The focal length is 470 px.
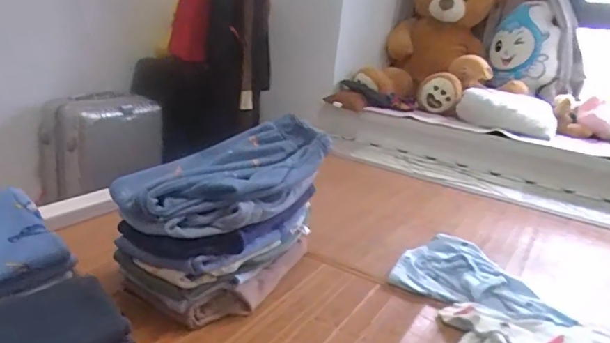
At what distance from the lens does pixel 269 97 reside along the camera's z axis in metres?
1.948

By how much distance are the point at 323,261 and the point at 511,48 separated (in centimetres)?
145.6

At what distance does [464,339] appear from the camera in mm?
748

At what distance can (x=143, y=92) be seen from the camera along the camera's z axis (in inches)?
65.08

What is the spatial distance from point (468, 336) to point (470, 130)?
1059 millimetres

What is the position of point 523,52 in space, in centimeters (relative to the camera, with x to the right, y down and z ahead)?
(88.9, -48.4, 192.3)

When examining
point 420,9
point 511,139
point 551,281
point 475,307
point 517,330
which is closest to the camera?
point 517,330

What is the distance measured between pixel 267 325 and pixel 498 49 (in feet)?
5.531

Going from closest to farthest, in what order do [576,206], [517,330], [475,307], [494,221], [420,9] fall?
[517,330]
[475,307]
[494,221]
[576,206]
[420,9]

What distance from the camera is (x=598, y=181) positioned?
1.466 m

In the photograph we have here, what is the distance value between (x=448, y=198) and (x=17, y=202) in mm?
1040

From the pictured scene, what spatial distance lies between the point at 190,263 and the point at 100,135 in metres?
1.023

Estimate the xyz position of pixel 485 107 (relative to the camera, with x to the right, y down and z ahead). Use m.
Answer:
(0.632, -0.224, 1.658)

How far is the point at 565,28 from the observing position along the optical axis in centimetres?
184.8

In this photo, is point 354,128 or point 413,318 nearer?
point 413,318

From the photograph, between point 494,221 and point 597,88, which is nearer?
point 494,221

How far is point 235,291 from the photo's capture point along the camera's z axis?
77.4 centimetres

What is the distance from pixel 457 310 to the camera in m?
0.810

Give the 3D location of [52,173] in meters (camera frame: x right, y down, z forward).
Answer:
(-0.813, 0.008, 1.521)

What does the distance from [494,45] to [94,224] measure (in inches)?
67.39

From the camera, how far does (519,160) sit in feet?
5.176

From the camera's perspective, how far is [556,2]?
184.0cm
